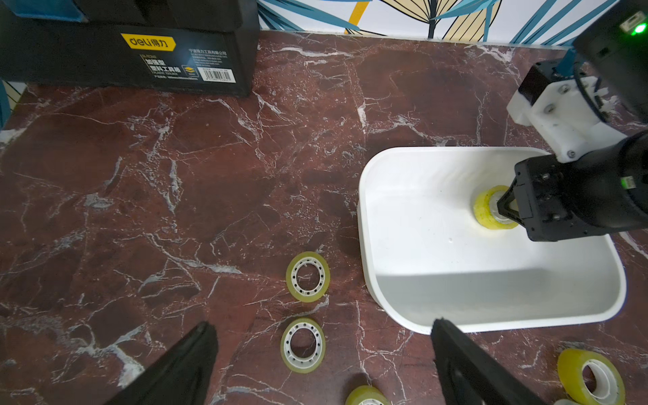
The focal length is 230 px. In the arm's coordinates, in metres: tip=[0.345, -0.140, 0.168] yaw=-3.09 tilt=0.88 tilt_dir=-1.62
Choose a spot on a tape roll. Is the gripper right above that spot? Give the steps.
Tape roll: pixel (309, 258)
Going straight down, the gripper lands at: (306, 315)
Offset right in the image ≈ 0.001 m
Offset up in the image ≈ 0.053 m
Image right, in the arm's axes = (cos(yaw), sin(yaw)) = (cos(-3.09), sin(-3.09)) = (-0.999, -0.052)
Image up, in the arm's axes = (-sin(yaw), cos(yaw)) = (0.052, -0.999)
Move = offset right · image right + offset up · image up = 0.001 · (-0.999, -0.052) + 0.053 · (0.052, -0.999) = (0.002, -0.053) m
Goal = tip + move = (0.345, -0.140) + (0.002, -0.053) = (0.347, -0.193) m
Distance to move = √(0.002² + (-0.053)²) = 0.053 m
Lined up (within 0.02 m)? 0.053 ≥ 0.02, so no
